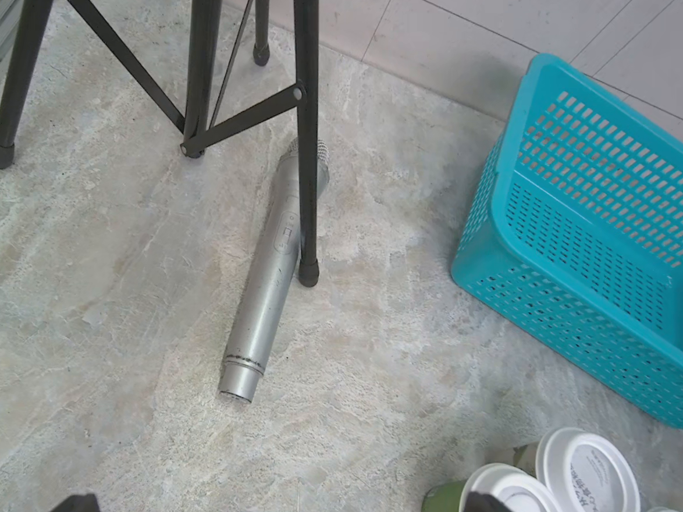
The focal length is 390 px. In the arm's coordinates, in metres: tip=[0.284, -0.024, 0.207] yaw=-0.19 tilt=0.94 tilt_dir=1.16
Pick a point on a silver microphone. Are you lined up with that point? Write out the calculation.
Silver microphone: at (277, 248)
Spot straight below the gripper: (204, 487)
Offset right in the image ≈ 0.041 m
Offset up in the image ≈ 0.162 m
Image right, in the arm's axes = (cos(yaw), sin(yaw)) = (cos(-0.19), sin(-0.19)) = (0.982, -0.189)
Image up, in the arm's axes = (-sin(yaw), cos(yaw)) = (0.189, 0.982)
Move = offset right * image right + offset up * image up = 0.041 * (0.982, -0.189) + 0.162 * (0.189, 0.982) = (0.071, 0.151) m
Goal = tip + move = (0.284, -0.024) + (0.071, 0.151) = (0.355, 0.127) m
Length of the move = sqrt(0.071^2 + 0.151^2) = 0.167 m
Lined up (within 0.02 m)? 0.167 >= 0.02, so no
